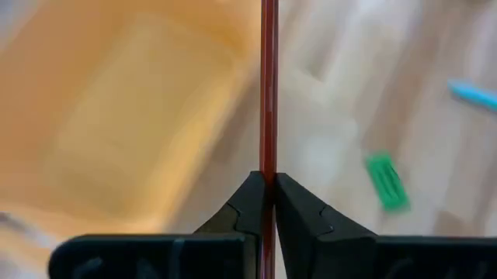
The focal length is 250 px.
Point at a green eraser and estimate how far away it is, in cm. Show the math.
Position in the image: (384, 175)
Edges: (374, 154), (398, 208)
Apparent size = √((398 - 374)² + (208 - 154)²) = 59 px
Real size ≈ 4.9 cm
Depth = focal length · real size / apparent size = 250 · 4.9 / 59 = 20.8 cm
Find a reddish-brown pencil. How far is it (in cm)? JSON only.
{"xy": [268, 103], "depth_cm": 9.9}
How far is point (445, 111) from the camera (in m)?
0.228
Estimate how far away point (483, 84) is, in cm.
23.5
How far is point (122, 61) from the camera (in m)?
0.225
